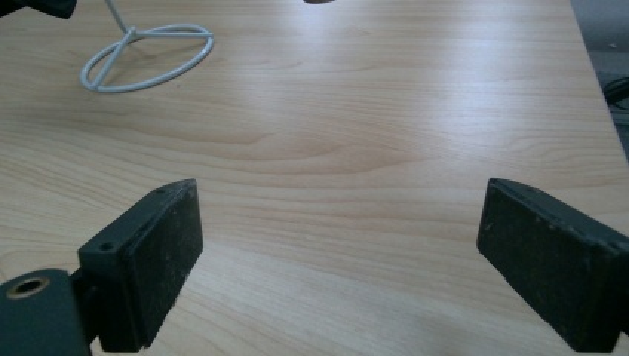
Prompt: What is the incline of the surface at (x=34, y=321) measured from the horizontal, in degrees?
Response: 27

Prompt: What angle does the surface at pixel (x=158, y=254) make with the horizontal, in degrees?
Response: 83

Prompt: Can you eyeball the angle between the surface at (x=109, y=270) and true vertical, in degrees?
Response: 32

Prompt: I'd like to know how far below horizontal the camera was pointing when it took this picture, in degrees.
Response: 47

